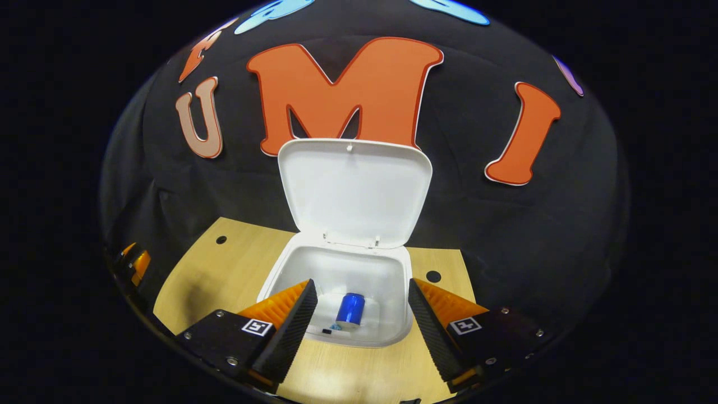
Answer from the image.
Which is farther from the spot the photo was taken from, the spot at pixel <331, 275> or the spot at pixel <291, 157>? the spot at pixel <331, 275>
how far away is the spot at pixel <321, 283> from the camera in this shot roughly 14.8 inches
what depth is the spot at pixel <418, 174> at roughly 7.6 inches
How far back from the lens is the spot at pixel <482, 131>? roughly 9.8 inches
